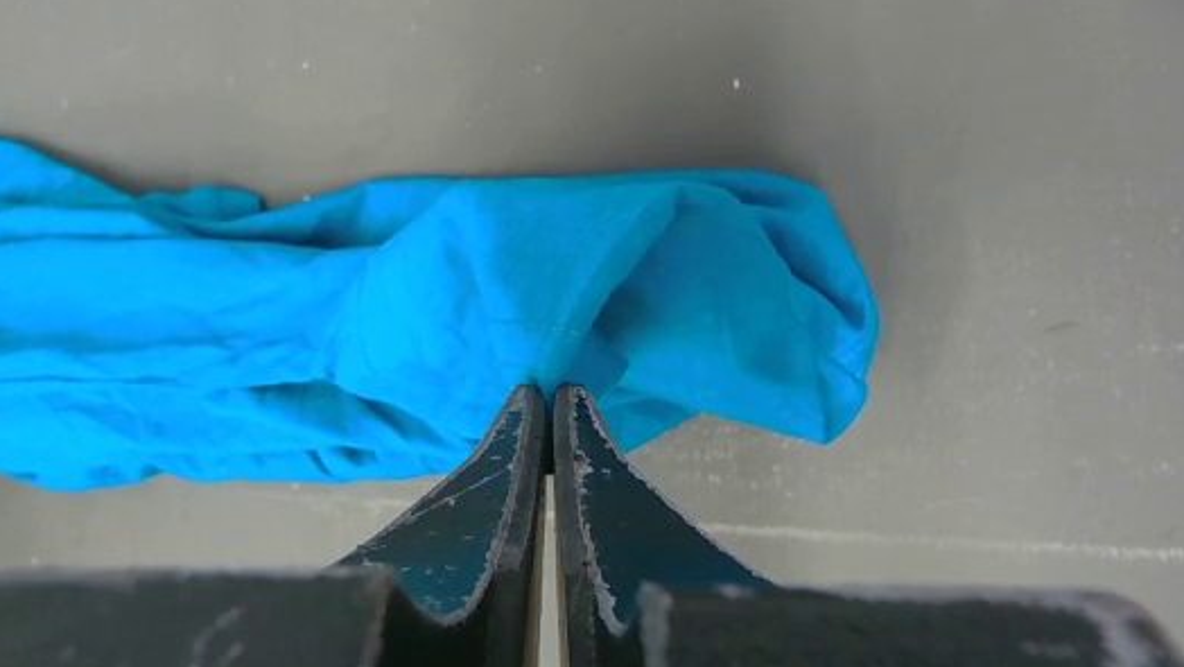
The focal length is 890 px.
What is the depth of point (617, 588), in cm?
7.0
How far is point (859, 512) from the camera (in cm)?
27.9
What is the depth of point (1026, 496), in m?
0.261
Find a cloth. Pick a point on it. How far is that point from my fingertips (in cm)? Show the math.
Where the fingertips would meet: pixel (551, 403), depth ≈ 14.9 cm
Cloth: pixel (64, 331), depth ≈ 33.5 cm
Forward = object depth − fingertip depth = 33.5 − 14.9 = 18.6 cm
Right of the fingertips ≈ -19.0 cm
Down from the fingertips ≈ -0.2 cm
Total distance = √(forward² + right² + down²) = √(18.6² + (-19.0)² + (-0.2)²) = 26.6 cm
